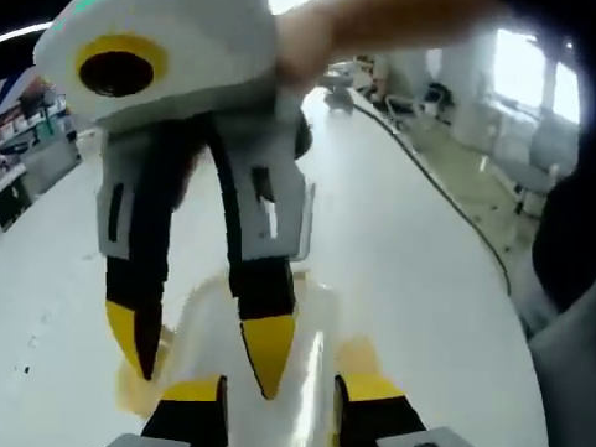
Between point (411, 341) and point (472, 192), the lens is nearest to point (411, 341).
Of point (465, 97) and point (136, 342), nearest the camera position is point (136, 342).
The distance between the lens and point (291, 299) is 9.2 cm.
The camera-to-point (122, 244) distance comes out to 9.1 cm.
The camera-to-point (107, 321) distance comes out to 22.5 cm.
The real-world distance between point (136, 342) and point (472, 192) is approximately 261.7 cm.
